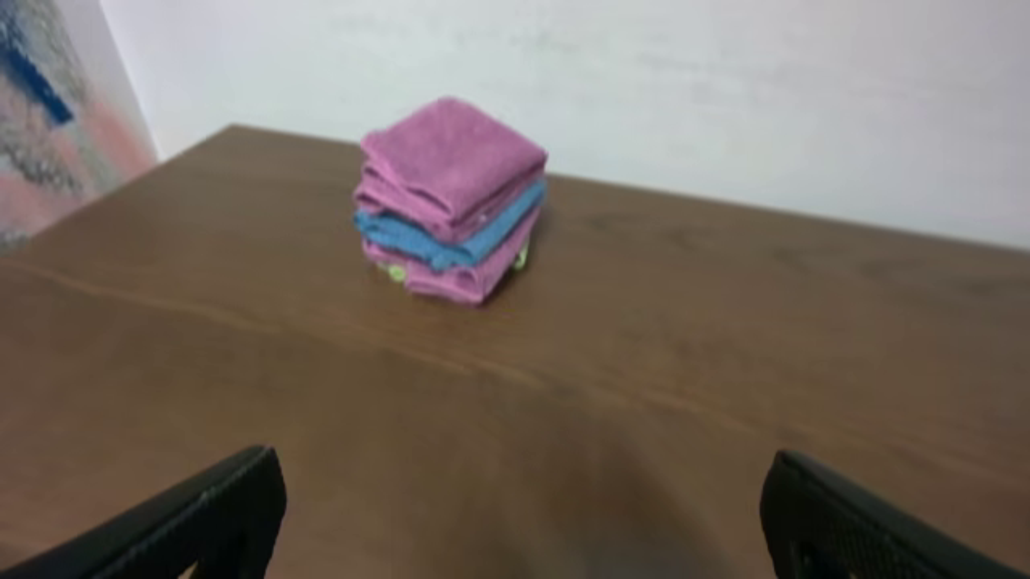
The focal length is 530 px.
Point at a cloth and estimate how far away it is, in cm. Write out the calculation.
Position in the image: (453, 163)
Endpoints: (366, 138), (515, 194)
Size in the image = sqrt((515 - 366)^2 + (194 - 138)^2) = 159 px
Actual size: about 12.9 cm
Distance = focal length * actual size / size in the image = 530 * 12.9 / 159 = 43.0 cm
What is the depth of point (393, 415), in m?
0.363
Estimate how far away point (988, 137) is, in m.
0.553
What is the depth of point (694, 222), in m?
0.595
